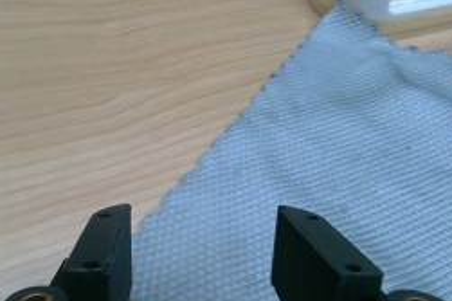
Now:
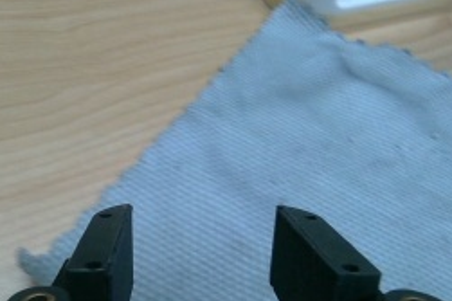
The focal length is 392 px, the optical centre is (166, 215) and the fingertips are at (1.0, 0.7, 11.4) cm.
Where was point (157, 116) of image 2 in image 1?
[213, 121]
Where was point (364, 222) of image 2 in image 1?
[428, 232]
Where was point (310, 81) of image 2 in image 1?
[363, 88]
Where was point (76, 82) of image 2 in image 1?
[132, 86]
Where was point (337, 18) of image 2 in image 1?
[388, 24]
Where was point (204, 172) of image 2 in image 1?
[263, 178]
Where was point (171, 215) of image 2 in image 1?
[234, 221]
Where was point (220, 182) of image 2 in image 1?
[280, 189]
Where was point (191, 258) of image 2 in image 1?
[255, 265]
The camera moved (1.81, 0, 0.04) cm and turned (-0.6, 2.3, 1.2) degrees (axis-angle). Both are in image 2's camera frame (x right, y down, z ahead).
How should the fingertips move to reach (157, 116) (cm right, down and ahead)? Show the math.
Same point in image 1: (213, 121)
Lens distortion: small
With the camera's turn undone = (213, 121) rotated by (0.6, -2.3, -1.2) degrees = (195, 116)
Shift in x = 195 - 157 = 38 px
Pixels from centre = 195 - 166 = 29 px
Depth = (focal length * move right - pixels from centre * move ahead) / shift = (392 * 1.81 - 29 * 0.04) / 38 = (709.52 - 1.16) / 38 = 708.36 / 38 = 18.6 cm
Right of the camera = (x - centre x) * depth / focal length = (157 - 166) * 18.6 / 392 = -0.4 cm
Down from the camera = (y - centre y) * depth / focal length = (116 - 215) * 18.6 / 392 = -4.7 cm
Offset = (right, down, depth) - fingertips = (-0.4, -4.7, 18.6) - (1.0, 0.7, 11.4) = (-1.4, -5.4, 7.2) cm
Between the fingers? no
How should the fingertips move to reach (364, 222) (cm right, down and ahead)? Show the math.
Same point in image 1: (428, 232)
Lens distortion: small
With the camera's turn undone = (428, 232) rotated by (0.6, -2.3, -1.2) degrees = (406, 222)
Shift in x = 406 - 364 = 42 px
Pixels from centre = 406 - 166 = 240 px
Depth = (focal length * move right - pixels from centre * move ahead) / shift = (392 * 1.81 - 240 * 0.04) / 42 = (709.52 - 9.6) / 42 = 699.92 / 42 = 16.7 cm
Right of the camera = (x - centre x) * depth / focal length = (364 - 166) * 16.7 / 392 = 8.4 cm
Down from the camera = (y - centre y) * depth / focal length = (222 - 215) * 16.7 / 392 = 0.3 cm
Offset = (right, down, depth) - fingertips = (8.4, 0.3, 16.7) - (1.0, 0.7, 11.4) = (7.4, -0.4, 5.3) cm
Between the fingers? no
